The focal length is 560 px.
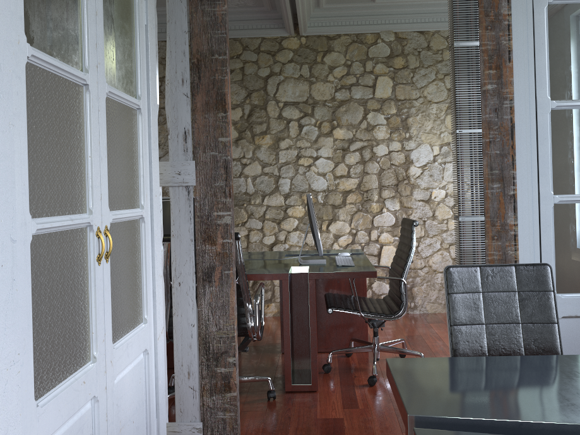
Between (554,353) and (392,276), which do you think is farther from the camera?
(392,276)

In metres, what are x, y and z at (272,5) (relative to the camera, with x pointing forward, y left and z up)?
(5.19, 0.17, 2.00)

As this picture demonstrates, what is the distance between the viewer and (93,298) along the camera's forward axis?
175cm

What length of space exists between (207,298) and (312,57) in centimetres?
344

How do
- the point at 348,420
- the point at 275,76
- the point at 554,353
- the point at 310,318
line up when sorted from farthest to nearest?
the point at 275,76 > the point at 310,318 > the point at 348,420 > the point at 554,353

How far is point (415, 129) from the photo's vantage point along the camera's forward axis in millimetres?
5439

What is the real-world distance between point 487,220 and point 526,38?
0.84 m

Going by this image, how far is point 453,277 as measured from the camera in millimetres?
2232

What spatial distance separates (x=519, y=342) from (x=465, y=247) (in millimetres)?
509

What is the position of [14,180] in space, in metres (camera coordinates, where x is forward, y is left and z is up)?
(1.27, 0.62, 0.08)

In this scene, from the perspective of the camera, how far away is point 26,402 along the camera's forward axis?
1343 millimetres

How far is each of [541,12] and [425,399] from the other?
6.16 feet

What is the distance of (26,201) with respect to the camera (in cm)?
134

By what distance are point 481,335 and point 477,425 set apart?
2.76ft

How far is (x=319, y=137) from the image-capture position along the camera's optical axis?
549 cm

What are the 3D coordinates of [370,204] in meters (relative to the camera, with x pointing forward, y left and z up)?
(5.50, -0.80, 0.13)

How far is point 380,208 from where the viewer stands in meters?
5.49

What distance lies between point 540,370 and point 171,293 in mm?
2014

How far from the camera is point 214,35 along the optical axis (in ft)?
8.68

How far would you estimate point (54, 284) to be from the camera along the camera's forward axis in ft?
4.97

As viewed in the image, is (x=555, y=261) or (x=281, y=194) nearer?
(x=555, y=261)

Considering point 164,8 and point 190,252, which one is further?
point 164,8

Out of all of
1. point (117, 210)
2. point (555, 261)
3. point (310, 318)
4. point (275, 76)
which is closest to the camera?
point (117, 210)
